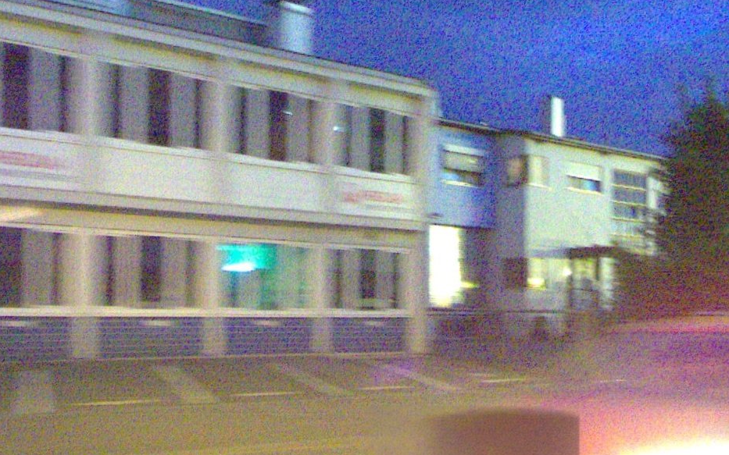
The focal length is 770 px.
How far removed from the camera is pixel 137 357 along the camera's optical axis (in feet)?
50.6

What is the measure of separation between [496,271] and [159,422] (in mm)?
27150

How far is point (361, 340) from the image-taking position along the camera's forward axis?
19363 mm

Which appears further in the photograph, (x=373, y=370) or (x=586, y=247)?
(x=586, y=247)

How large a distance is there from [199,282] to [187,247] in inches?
32.7

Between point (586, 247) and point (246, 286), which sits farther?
point (586, 247)

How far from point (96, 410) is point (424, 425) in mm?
4563

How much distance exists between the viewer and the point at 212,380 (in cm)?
1325

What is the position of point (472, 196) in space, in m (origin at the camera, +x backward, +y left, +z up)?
(-34.57, -4.47, 1.25)

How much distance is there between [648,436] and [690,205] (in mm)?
24296

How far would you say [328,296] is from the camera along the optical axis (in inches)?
739

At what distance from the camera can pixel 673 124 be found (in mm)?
27337

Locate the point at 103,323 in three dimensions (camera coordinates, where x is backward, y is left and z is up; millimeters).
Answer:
(-15014, 5311, -1864)

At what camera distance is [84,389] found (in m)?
11.5

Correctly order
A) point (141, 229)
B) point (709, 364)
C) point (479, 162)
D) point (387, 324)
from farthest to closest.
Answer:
point (479, 162) → point (387, 324) → point (141, 229) → point (709, 364)

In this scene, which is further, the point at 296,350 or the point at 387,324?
the point at 387,324

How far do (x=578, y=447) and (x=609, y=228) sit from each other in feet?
112

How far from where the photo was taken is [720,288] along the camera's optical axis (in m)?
23.2

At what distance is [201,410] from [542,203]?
87.2 feet

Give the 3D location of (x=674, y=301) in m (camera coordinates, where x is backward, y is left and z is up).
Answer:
(-23.93, -8.81, -2.13)

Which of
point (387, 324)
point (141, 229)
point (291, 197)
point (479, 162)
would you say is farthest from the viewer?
point (479, 162)

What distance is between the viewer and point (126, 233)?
15549 millimetres

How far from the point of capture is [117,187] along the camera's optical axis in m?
15.1
